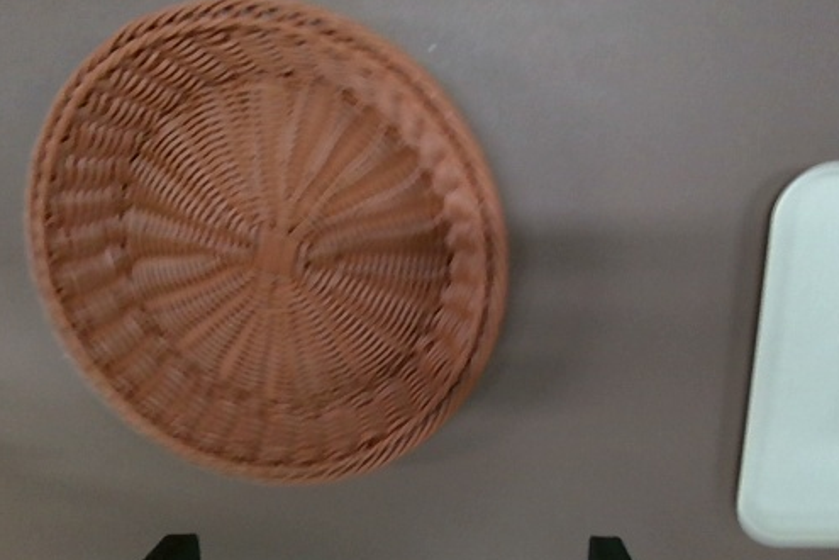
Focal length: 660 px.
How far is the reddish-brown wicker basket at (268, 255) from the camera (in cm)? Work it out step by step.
Real size ≈ 28.6 cm
Opposite edges: (29, 238), (504, 238)
Size in the image = 504 - 29 = 475 px
Depth = focal length × real size / size in the image = 660 × 28.6 / 475 = 39.7 cm
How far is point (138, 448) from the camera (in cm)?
50.3
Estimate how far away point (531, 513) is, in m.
0.493
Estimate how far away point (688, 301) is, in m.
0.433
